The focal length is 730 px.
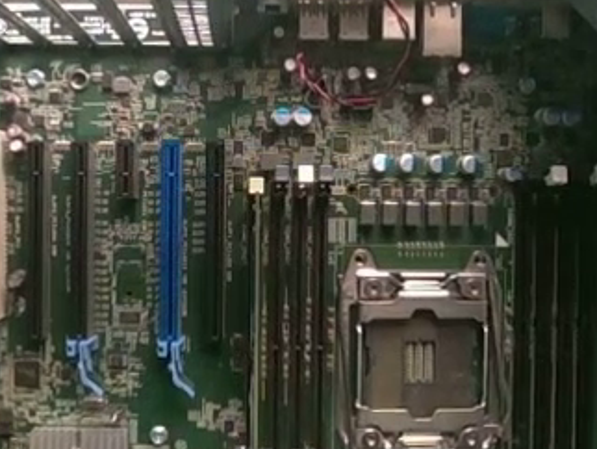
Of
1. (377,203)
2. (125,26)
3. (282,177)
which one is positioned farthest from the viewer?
(377,203)

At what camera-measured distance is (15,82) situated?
0.329m

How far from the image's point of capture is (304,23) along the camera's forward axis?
1.058ft

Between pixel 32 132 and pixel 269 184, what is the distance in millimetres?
113

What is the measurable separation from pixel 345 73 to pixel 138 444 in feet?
0.651

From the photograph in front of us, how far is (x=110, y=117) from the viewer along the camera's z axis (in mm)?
333

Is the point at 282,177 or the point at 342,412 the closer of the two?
the point at 282,177

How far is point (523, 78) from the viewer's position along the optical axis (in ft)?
1.142

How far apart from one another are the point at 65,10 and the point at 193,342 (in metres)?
0.160

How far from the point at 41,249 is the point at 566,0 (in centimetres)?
25.7

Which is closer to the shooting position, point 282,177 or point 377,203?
point 282,177

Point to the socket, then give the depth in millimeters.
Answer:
(418, 360), 348 millimeters

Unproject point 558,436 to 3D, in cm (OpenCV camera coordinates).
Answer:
(12.1, 9.9, 35.4)

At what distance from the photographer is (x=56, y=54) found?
33.0cm

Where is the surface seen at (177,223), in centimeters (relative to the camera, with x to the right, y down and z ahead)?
(-5.6, -0.1, 33.1)

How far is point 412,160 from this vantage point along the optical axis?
0.338 m

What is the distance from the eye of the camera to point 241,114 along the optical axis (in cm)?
33.9

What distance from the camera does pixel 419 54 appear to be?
32.0 cm
